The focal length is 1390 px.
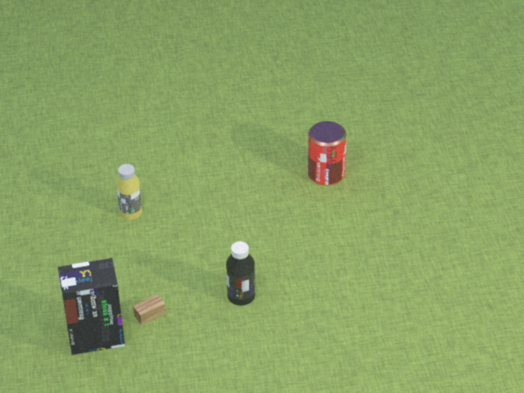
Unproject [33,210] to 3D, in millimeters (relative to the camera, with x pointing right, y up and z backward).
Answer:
(-443, -28, -2695)

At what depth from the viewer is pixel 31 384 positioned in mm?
2382

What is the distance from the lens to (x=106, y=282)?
233.7cm

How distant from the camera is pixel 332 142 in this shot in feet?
8.743

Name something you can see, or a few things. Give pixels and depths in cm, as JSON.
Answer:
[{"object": "bottle", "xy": [128, 192], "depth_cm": 262.6}, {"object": "box", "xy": [92, 305], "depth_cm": 235.5}]

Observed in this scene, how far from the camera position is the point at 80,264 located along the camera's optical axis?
2368 mm

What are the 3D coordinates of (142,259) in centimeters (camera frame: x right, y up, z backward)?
(-22.2, -11.8, -259.5)

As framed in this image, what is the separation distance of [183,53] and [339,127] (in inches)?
20.17

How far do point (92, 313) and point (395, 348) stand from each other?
528 mm

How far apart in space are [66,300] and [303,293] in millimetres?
448

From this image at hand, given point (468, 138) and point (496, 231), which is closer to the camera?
point (496, 231)

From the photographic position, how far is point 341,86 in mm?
2965

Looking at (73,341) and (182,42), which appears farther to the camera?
(182,42)

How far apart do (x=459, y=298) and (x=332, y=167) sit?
1.233ft

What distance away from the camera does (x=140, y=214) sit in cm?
268.1

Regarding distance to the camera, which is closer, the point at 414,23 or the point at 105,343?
the point at 105,343

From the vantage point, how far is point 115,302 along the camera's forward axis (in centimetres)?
236.2

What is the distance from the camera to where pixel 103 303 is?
235.7 cm
